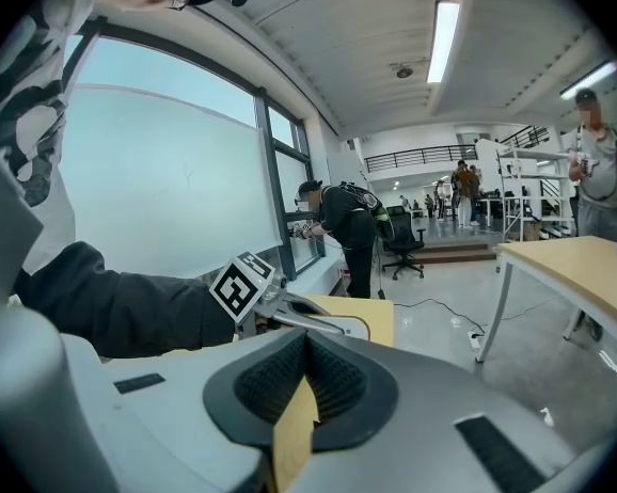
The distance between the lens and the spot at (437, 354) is 0.8 metres.
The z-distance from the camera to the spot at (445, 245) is 2.3 metres.
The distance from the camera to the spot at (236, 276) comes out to 0.2 metres.
